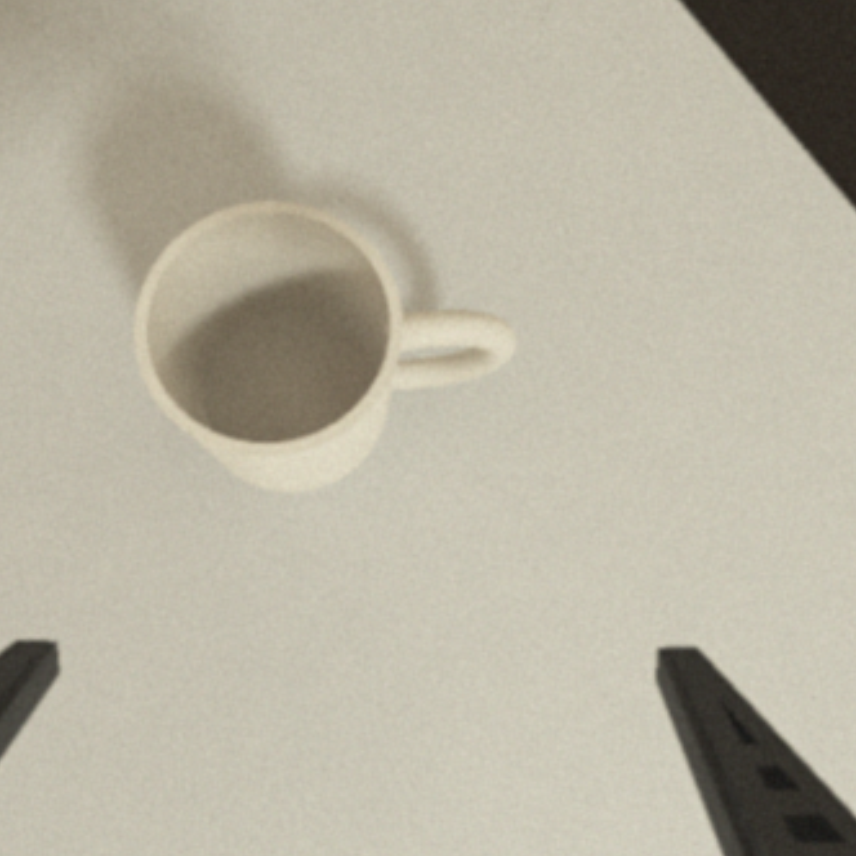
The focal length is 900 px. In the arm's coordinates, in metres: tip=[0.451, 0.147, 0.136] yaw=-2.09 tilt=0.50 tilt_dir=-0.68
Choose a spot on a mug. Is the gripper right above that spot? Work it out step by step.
Mug: at (292, 341)
Where the gripper would land: (354, 609)
Gap right in the image ≈ -0.026 m
Gap up in the image ≈ 0.090 m
Image right, in the arm's axes = (cos(yaw), sin(yaw)) = (cos(-2.09), sin(-2.09)) = (-0.496, -0.868)
Image up, in the arm's axes = (-sin(yaw), cos(yaw)) = (0.868, -0.496)
Move = gap right · image right + gap up · image up = -0.026 · (-0.496, -0.868) + 0.090 · (0.868, -0.496) = (0.091, -0.022) m
Goal = tip + move = (0.451, 0.147) + (0.091, -0.022) = (0.542, 0.125) m
Length of the move = √(0.091² + (-0.022)²) = 0.094 m
Lined up (within 0.02 m)? 0.094 ≥ 0.02, so no
